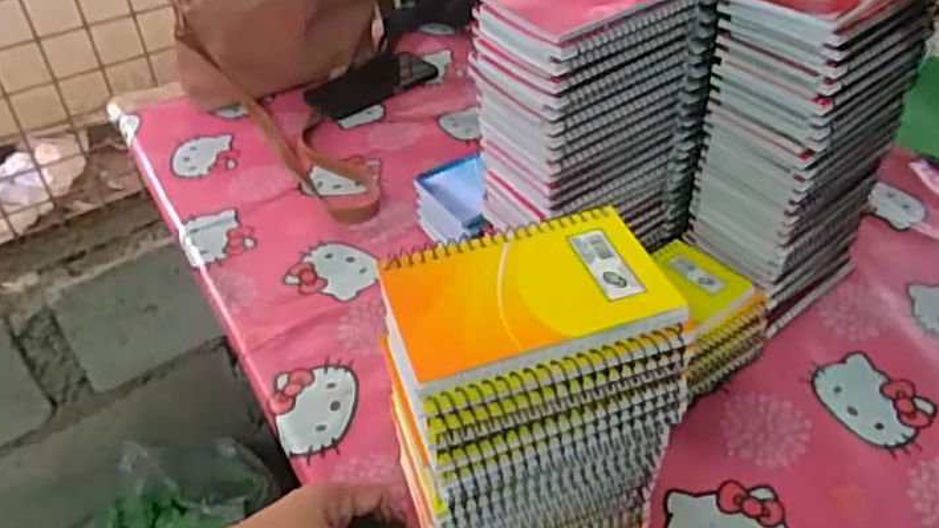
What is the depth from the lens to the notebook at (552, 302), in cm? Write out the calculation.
Edges: (386, 334), (654, 261)
True size across the view ≈ 13.5 cm
Apparent size = √((654 − 386)² + (334 − 261)²) = 278 px
Focal length ≈ 760 px
Distance = focal length × true size / apparent size = 760 × 13.5 / 278 = 36.9 cm
